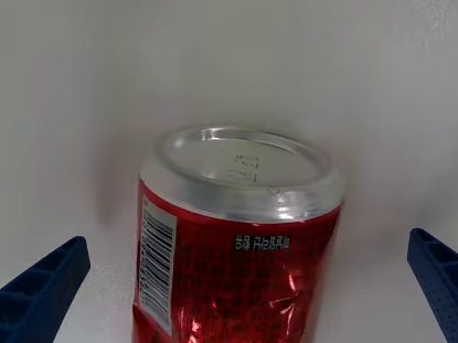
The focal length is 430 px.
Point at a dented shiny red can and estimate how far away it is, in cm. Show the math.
Pixel: (225, 308)
Edge pixels: (135, 296), (313, 305)
Apparent size = sqrt((313 - 135)^2 + (305 - 296)^2) = 178 px
Physical size ≈ 4.3 cm
Distance = focal length * physical size / apparent size = 430 * 4.3 / 178 = 10.4 cm
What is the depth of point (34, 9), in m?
0.129
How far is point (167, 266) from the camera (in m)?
0.095
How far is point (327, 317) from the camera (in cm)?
15.2
